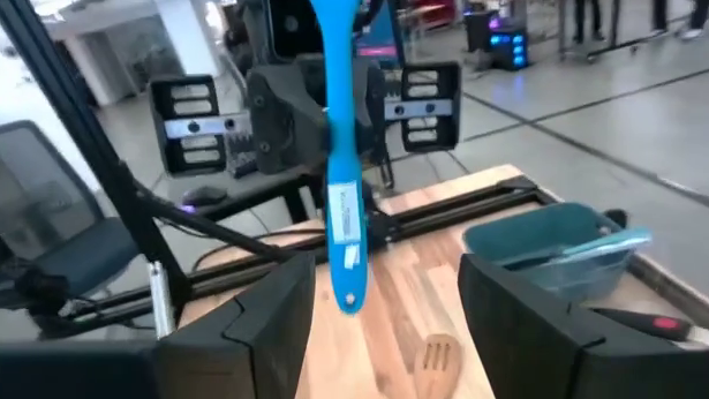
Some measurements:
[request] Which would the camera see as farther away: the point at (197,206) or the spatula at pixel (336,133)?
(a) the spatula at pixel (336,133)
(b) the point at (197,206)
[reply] b
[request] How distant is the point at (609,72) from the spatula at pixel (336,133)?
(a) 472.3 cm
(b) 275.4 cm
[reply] a
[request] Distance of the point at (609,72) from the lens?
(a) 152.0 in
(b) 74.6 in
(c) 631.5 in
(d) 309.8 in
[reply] a
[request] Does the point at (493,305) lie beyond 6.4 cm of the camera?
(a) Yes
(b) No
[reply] a
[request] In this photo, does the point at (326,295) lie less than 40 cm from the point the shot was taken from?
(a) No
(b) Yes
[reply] a
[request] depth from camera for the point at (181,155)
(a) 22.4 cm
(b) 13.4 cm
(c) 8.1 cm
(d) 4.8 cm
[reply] a
